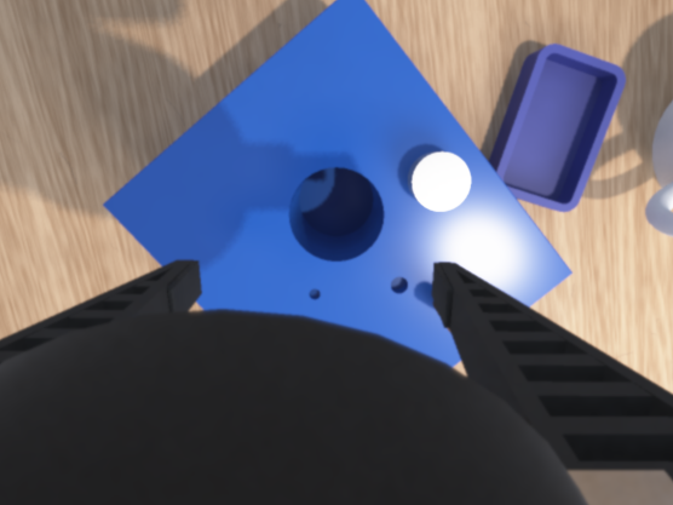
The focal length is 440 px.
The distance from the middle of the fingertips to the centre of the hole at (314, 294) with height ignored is 0.9 inches.
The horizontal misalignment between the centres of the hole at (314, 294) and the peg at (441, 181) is 2.6 inches.
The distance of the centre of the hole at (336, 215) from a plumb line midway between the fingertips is 0.5 inches.
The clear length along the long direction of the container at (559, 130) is 2.6 inches.
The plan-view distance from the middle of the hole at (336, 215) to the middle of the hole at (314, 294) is 1.3 inches.
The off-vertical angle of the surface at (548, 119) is 90 degrees.
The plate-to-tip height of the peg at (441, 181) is 0.4 inches.
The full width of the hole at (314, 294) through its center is 0.2 inches.
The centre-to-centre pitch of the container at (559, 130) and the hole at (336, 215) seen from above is 4.5 inches.
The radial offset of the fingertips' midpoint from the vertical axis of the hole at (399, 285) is 1.4 inches.
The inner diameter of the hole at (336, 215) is 1.5 inches.
